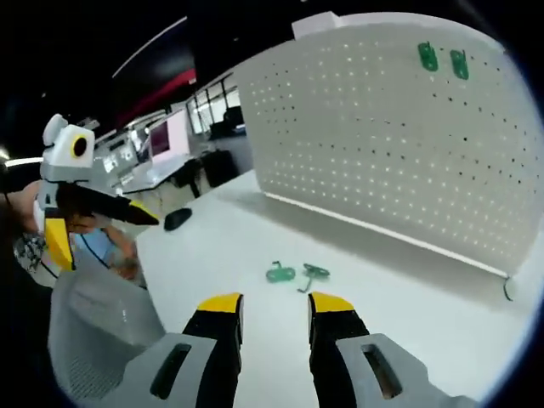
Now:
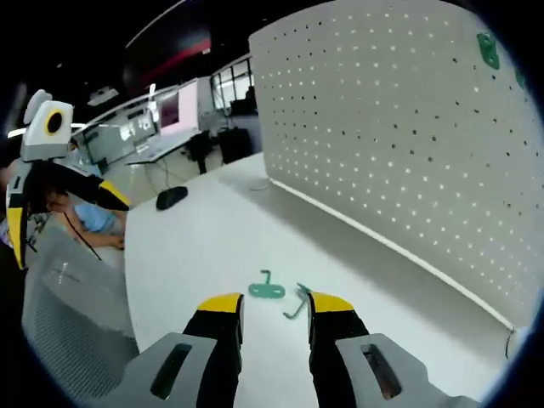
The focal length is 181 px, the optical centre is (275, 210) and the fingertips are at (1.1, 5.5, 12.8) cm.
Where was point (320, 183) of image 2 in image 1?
[310, 189]
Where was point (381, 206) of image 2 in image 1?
[371, 201]
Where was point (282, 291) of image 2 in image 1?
[293, 273]
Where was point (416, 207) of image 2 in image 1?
[401, 197]
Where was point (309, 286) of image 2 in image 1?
[315, 265]
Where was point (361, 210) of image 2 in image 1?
[355, 207]
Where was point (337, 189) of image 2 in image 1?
[326, 193]
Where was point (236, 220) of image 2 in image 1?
[242, 229]
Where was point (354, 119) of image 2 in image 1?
[336, 133]
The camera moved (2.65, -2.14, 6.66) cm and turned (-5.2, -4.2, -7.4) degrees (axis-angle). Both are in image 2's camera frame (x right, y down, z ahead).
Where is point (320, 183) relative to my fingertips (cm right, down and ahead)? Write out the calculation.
In image 1: (310, 189)
Lens distortion: small
Without the rotation = (310, 189) rotated by (5.2, 4.2, 7.4) degrees = (328, 177)
Parallax in x = 328 - 320 = 8 px, too small to triangulate
Estimated depth ≈ 31.5 cm
Right of the camera ≈ 8.1 cm
Down from the camera ≈ -4.9 cm
From the fingertips = (right, down, depth) - fingertips = (8.1, -4.9, 31.5) - (1.1, 5.5, 12.8) = (7.0, -10.4, 18.7) cm
Is that point where the fingertips would close? no
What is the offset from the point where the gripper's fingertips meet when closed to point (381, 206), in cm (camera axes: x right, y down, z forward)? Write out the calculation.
In image 1: (371, 201)
Lens distortion: too large to triangulate
Estimated depth ≈ 23.0 cm
Right of the camera ≈ 15.4 cm
Down from the camera ≈ -0.6 cm
From the fingertips = (right, down, depth) - fingertips = (15.4, -0.6, 23.0) - (1.1, 5.5, 12.8) = (14.3, -6.1, 10.2) cm
Is that point where the fingertips would close? no
